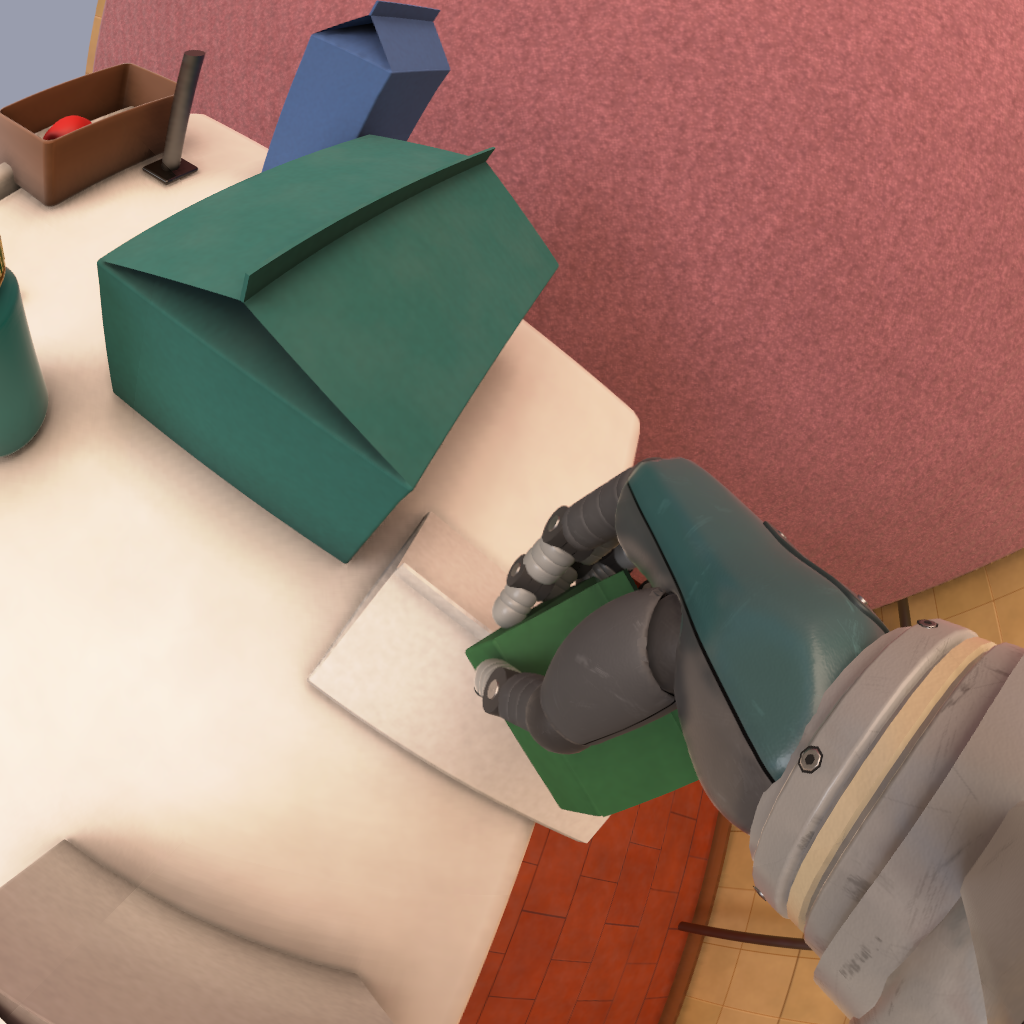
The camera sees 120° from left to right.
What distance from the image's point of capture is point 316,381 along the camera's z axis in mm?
175

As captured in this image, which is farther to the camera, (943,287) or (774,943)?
(774,943)

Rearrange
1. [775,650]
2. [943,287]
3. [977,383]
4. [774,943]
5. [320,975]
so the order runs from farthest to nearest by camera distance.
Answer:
[774,943]
[977,383]
[943,287]
[320,975]
[775,650]

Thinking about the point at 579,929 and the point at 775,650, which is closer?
the point at 775,650

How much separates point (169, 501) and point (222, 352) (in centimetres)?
11.6

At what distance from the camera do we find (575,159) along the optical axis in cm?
63.4

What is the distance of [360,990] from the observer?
0.518ft

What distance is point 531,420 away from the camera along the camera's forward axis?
1.417 feet

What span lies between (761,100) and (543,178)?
0.378 m

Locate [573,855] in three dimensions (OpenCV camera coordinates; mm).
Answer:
(174, 971, 1136)

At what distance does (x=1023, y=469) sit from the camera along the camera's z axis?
0.660 metres

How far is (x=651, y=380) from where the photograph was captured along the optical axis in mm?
915

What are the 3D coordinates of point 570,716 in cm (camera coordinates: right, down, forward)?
(1.4, 4.9, 10.8)

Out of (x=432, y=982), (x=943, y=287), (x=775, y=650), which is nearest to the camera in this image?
(x=775, y=650)

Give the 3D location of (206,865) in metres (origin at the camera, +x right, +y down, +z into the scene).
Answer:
(-0.159, 0.183, 0.171)

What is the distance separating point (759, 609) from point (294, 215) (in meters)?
0.255

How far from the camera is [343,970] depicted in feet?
0.581

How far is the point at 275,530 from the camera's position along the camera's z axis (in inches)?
10.65

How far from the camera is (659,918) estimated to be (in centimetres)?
116.9

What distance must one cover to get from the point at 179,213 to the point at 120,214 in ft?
0.674

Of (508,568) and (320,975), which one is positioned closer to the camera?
(320,975)

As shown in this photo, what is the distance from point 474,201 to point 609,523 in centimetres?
25.6

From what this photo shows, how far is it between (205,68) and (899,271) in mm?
1390
